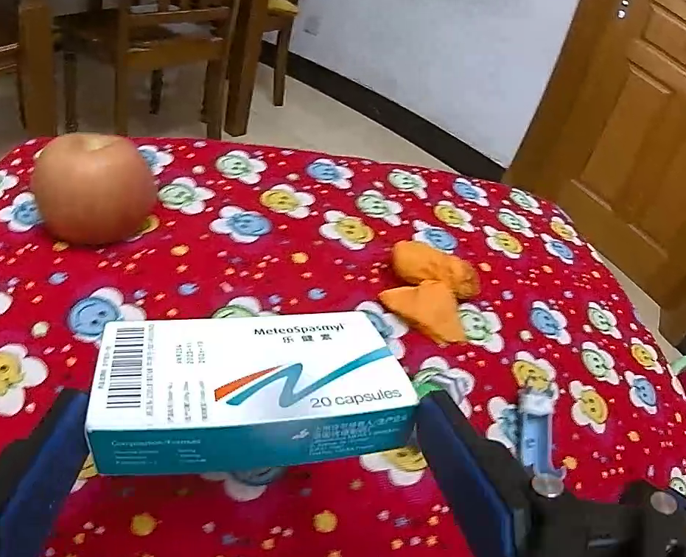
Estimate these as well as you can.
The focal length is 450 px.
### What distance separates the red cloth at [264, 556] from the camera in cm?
15.0 cm

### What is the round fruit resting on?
The round fruit is resting on the red tablecloth.

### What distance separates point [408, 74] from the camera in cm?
177.2 cm

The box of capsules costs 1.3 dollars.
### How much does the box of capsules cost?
The box of capsules costs 1.3 dollars.

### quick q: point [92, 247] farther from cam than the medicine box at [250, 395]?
yes

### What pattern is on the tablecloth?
It has colourful flowers with smiley faces on them.

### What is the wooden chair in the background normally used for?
sitting on

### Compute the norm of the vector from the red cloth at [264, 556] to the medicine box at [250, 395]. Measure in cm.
8.7 cm

